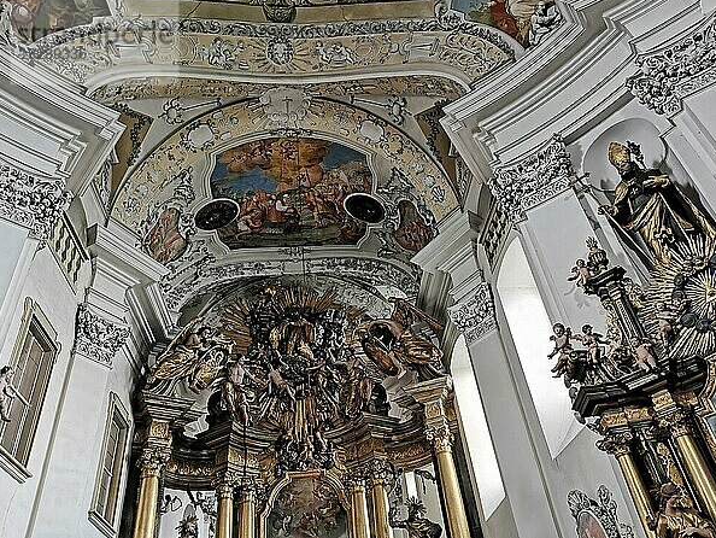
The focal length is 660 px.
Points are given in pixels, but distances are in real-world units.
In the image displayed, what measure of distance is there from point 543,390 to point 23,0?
25.0 feet

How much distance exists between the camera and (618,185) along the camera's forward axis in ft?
20.2

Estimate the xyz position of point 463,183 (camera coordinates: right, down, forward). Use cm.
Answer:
(152, -123, 947)

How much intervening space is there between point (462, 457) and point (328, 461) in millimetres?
2074

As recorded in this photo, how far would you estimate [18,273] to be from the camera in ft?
21.5

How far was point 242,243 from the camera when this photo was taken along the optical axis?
12159mm

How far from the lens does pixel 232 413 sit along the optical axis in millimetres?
11008

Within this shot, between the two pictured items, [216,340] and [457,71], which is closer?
[457,71]

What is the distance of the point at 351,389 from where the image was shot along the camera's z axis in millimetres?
11176

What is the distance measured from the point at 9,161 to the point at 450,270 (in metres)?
5.80

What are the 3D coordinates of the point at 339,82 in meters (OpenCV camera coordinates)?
(-0.27, -2.64, 9.30)

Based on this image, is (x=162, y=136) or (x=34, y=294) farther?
(x=162, y=136)

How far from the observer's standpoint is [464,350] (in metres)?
10.6

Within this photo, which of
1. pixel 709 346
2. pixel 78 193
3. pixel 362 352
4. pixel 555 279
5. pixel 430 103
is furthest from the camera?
pixel 362 352

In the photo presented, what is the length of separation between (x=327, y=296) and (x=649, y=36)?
7780 millimetres

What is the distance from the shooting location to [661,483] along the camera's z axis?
16.3 feet

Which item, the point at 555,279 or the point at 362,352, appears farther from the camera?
the point at 362,352

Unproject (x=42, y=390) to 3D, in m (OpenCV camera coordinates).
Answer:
(-3.47, 1.33, 7.23)

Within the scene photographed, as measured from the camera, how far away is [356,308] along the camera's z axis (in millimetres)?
13033

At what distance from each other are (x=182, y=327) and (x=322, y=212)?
10.9 feet

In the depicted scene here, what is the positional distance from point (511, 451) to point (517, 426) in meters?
0.30

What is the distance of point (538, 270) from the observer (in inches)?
272

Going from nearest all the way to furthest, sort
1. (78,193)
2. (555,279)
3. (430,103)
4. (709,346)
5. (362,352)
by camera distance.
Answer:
1. (709,346)
2. (555,279)
3. (78,193)
4. (430,103)
5. (362,352)
